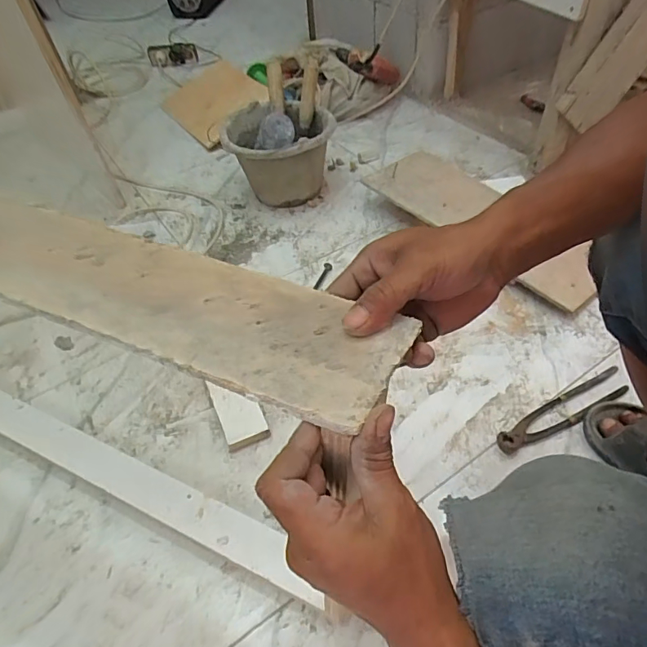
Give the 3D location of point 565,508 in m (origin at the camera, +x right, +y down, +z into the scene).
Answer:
(0.114, 0.087, 0.213)

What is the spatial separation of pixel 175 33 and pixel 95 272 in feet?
5.937

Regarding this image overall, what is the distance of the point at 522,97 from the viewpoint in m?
1.320

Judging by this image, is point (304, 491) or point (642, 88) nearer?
point (304, 491)

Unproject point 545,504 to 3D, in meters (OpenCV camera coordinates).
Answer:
(0.107, 0.088, 0.220)

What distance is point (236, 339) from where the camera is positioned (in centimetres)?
29.6

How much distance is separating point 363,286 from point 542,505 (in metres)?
0.167

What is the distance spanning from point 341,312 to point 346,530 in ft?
0.429

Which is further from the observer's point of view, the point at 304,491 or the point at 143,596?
the point at 143,596

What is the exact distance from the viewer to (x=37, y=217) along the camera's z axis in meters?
0.409

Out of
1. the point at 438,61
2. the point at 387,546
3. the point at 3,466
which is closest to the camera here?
the point at 387,546

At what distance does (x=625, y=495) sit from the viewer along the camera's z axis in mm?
210

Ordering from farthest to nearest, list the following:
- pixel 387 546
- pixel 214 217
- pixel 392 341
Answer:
1. pixel 214 217
2. pixel 392 341
3. pixel 387 546

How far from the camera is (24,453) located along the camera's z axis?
71.3 centimetres

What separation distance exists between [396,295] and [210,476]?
493 millimetres

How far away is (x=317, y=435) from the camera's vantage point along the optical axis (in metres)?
0.253

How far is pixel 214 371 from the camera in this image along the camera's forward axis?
279 millimetres

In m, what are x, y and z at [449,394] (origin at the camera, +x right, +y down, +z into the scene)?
(0.193, 0.108, 0.710)

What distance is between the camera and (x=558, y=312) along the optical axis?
0.790 m

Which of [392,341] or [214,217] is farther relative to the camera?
[214,217]

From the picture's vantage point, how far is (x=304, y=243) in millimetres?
984

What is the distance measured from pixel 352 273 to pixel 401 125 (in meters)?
1.116

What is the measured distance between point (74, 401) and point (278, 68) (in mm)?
816
